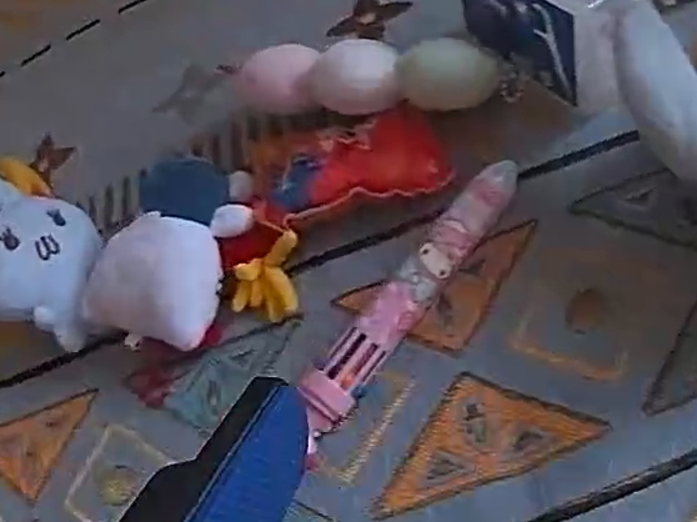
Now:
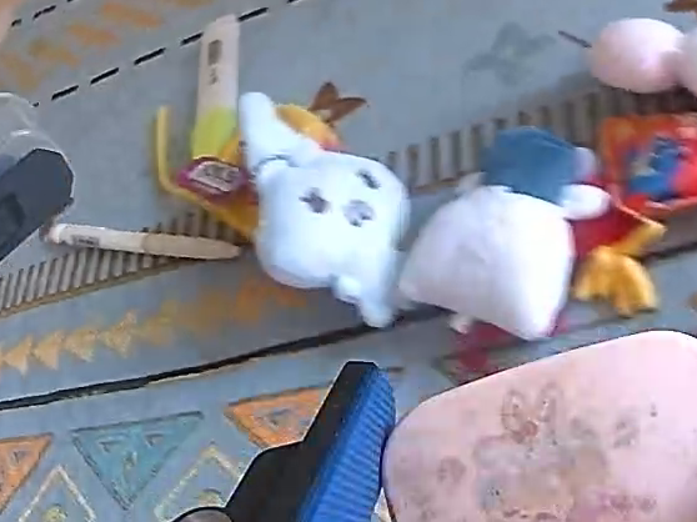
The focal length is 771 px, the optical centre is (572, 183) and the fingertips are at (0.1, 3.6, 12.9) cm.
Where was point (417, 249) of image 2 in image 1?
[93, 276]
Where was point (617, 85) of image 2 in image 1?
[264, 109]
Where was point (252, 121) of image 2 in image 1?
out of view
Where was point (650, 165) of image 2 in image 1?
[289, 179]
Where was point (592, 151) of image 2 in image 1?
[248, 173]
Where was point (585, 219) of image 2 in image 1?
[233, 235]
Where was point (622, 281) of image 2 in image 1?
[270, 290]
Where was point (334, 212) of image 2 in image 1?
[25, 249]
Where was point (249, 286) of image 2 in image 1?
out of view
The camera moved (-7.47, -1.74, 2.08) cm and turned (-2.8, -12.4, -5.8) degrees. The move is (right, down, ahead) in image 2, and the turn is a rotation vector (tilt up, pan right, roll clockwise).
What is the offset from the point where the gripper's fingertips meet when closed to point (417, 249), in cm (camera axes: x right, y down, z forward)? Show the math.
In image 1: (93, 276)
Lens distortion: too large to triangulate
Estimated depth ≈ 27.2 cm
Right of the camera = (x − centre x) × depth ÷ focal length = (417 − 572) × 27.2 ÷ 771 = -5.5 cm
Down from the camera = (y − centre y) × depth ÷ focal length = (249 − 183) × 27.2 ÷ 771 = 2.3 cm
From the fingertips = (right, down, depth) − fingertips = (-5.5, 2.3, 27.2) − (0.1, 3.6, 12.9) = (-5.6, -1.3, 14.3) cm
Would the fingertips close on that exact spot? no
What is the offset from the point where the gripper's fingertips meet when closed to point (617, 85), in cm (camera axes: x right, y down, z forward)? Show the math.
In image 1: (264, 109)
Lens distortion: too large to triangulate
Estimated depth ≈ 30.1 cm
Right of the camera = (x − centre x) × depth ÷ focal length = (617 − 572) × 30.1 ÷ 771 = 1.8 cm
Down from the camera = (y − centre y) × depth ÷ focal length = (85 − 183) × 30.1 ÷ 771 = -3.8 cm
From the fingertips = (right, down, depth) − fingertips = (1.8, -3.8, 30.1) − (0.1, 3.6, 12.9) = (1.7, -7.4, 17.2) cm
Would the fingertips close on that exact spot? no
